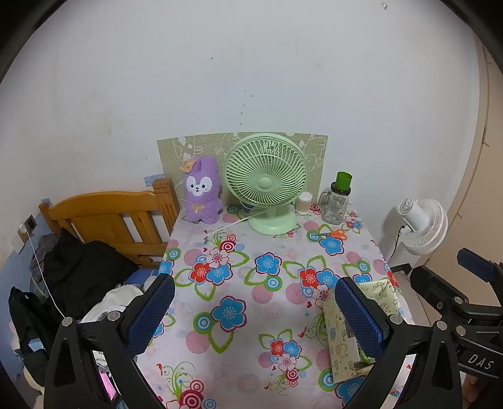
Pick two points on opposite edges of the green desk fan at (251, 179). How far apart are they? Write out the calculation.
True span ≈ 21.6 cm
Edge pixels: (223, 172), (301, 192)
Span in pixels = √((301 − 223)² + (192 − 172)²) = 81 px
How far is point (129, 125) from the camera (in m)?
0.523
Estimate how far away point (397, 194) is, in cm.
77.5
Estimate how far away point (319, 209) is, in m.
0.739
